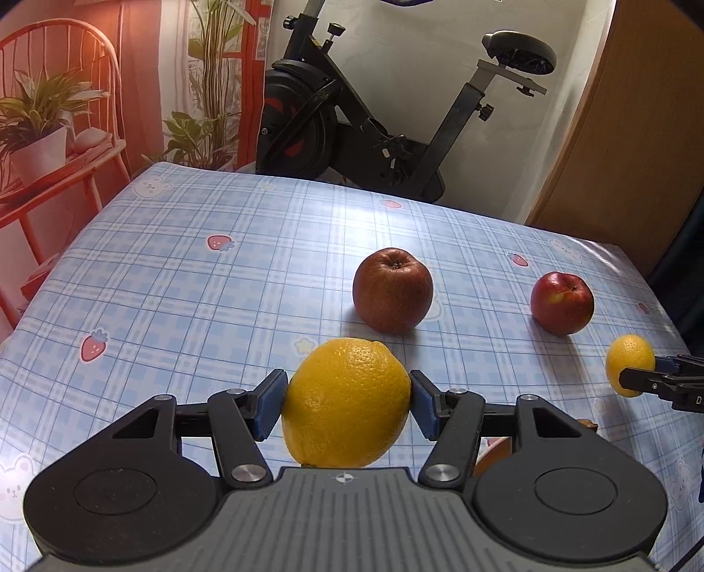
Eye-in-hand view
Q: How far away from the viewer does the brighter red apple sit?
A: 10.5 inches
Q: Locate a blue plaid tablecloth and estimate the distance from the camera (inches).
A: (185, 282), 11.0 inches
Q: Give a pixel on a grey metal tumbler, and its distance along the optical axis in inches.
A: no grey metal tumbler in this image
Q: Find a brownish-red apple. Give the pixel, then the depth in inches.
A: (393, 296), 9.5 inches
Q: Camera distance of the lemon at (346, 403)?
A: 4.1 inches
